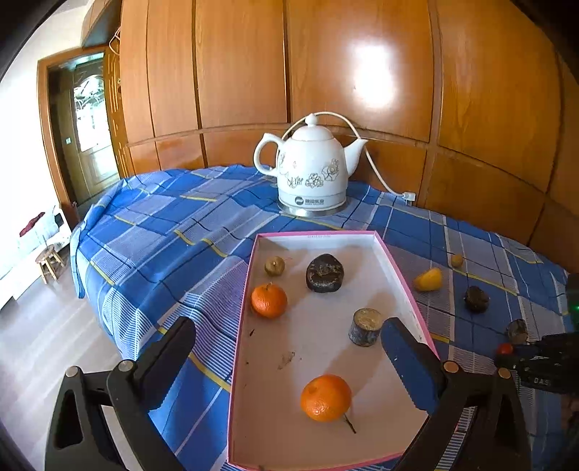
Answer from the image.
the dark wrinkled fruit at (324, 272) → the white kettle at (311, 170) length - 209 mm
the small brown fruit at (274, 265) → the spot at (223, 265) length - 79 mm
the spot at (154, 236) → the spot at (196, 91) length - 593 mm
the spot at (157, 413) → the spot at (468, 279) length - 466 mm
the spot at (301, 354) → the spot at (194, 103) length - 867 mm
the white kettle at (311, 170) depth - 383 mm
